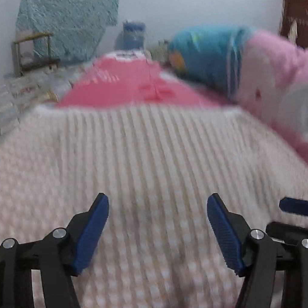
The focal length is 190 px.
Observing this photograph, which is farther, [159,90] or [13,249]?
[159,90]

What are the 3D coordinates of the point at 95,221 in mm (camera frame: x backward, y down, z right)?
(-94, 37, -32)

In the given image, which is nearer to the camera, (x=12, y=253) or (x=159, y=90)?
(x=12, y=253)

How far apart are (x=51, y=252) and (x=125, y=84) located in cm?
63.3

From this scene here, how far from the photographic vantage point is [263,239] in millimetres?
67

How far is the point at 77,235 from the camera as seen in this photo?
76 millimetres

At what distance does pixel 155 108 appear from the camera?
24.8cm

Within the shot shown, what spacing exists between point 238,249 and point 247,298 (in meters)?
0.028

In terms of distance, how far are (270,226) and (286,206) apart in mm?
44

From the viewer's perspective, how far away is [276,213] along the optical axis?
0.532 ft

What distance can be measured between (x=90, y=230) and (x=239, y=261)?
0.237ft

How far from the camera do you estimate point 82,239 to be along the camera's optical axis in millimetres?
76

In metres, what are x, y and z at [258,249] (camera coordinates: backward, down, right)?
(-0.063, 0.041, 0.044)

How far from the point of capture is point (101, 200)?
108mm

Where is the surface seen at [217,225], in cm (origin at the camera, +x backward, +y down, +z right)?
(-9.6, 4.0, 3.6)

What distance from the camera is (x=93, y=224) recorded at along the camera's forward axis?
3.56 inches

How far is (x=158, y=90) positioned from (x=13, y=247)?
58.4cm

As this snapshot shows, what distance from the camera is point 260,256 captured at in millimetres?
58

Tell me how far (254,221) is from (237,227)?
0.101m

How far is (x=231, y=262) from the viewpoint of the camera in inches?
2.69
